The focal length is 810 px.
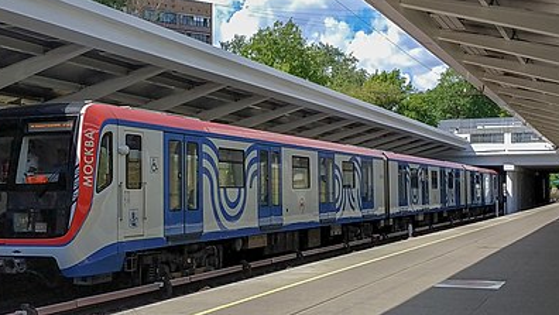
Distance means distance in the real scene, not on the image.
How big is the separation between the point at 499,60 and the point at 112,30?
9309 mm

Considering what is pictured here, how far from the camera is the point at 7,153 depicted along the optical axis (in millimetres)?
11709

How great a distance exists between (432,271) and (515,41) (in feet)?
17.9

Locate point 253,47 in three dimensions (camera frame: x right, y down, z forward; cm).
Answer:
(-238, -1008, 7453)

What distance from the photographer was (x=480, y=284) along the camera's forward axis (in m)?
12.4

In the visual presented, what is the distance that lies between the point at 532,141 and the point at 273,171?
147ft

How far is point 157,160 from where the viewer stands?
12597 millimetres

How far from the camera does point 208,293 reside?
11902 mm

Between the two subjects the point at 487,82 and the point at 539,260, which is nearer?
the point at 539,260

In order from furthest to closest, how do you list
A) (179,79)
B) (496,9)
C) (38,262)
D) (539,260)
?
(179,79), (539,260), (496,9), (38,262)

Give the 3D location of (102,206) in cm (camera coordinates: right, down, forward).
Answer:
(-245, 68, 1131)

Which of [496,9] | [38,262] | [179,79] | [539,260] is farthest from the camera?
[179,79]

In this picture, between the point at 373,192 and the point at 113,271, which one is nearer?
the point at 113,271

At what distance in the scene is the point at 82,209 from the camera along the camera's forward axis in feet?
36.0

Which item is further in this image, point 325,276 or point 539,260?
point 539,260

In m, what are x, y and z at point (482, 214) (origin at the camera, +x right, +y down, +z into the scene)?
(11.31, 3.15, 45.14)

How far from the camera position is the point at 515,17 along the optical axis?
13411 millimetres

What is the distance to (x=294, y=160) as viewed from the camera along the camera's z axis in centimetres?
1818

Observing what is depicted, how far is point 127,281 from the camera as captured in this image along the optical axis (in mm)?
13699

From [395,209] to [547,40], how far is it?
35.0 ft

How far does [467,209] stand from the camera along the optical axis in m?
39.7

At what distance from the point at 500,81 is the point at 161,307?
15550 mm

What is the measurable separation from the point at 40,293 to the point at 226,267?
354 cm
